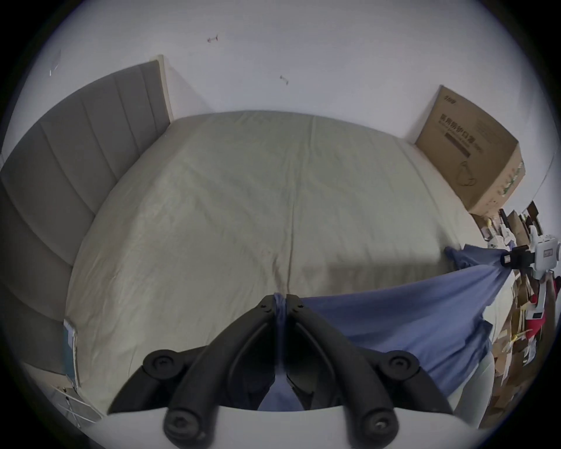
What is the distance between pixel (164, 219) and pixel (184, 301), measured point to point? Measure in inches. Approximately 7.0 in.
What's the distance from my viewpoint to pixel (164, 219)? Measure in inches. Approximately 11.3 in.
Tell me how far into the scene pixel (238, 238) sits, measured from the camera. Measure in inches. Approximately 11.1 in.
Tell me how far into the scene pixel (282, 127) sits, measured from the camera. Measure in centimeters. Approximately 56.6 cm.
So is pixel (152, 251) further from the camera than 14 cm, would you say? Yes.
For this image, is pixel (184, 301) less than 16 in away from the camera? Yes.
